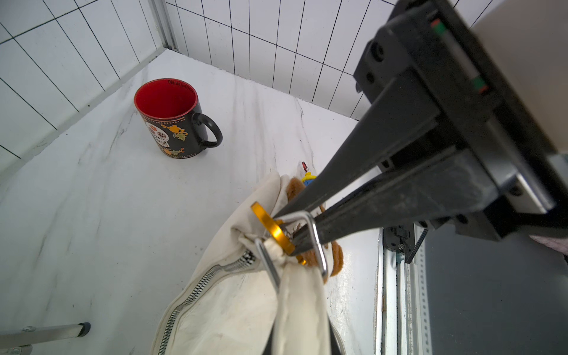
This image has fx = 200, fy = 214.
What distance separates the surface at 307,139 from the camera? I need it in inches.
20.8
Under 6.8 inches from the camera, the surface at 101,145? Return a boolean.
False
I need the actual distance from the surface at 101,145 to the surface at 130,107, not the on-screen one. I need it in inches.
4.3
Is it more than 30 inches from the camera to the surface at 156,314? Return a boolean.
False
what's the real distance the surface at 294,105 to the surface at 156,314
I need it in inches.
20.6
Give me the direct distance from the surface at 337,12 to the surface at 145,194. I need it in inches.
21.8
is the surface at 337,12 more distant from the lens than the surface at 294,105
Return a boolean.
False
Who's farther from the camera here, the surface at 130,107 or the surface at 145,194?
surface at 130,107
